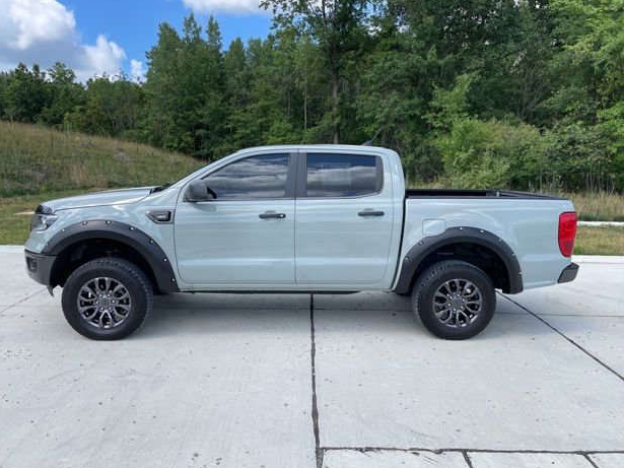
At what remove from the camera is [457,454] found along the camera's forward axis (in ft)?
9.48

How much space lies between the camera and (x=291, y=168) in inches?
184

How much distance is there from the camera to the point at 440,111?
2624cm

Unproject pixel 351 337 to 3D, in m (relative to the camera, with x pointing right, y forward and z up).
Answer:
(0.38, 4.73, -1.00)

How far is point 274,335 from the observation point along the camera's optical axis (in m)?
4.76

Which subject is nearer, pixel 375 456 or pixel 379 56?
pixel 375 456

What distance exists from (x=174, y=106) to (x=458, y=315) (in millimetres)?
46409

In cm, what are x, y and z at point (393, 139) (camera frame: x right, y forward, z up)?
(475, 2863, 551)

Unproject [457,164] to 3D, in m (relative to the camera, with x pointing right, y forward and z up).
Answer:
(5.40, 18.23, 2.56)

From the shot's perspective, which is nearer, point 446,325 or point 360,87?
point 446,325

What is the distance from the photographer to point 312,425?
10.4 feet

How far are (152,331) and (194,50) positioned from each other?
49.4 meters

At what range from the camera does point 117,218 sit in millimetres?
4450

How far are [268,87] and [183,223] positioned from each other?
3957 cm

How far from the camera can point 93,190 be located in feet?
54.6

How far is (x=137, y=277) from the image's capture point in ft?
14.7

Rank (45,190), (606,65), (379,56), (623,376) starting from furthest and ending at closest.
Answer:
(379,56), (606,65), (45,190), (623,376)

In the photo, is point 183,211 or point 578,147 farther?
point 578,147

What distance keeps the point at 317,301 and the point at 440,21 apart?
25.7 m

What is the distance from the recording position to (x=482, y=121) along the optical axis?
875 inches

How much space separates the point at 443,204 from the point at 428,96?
24674mm

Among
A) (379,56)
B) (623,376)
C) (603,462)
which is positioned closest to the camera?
(603,462)

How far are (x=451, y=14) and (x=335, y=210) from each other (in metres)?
26.7
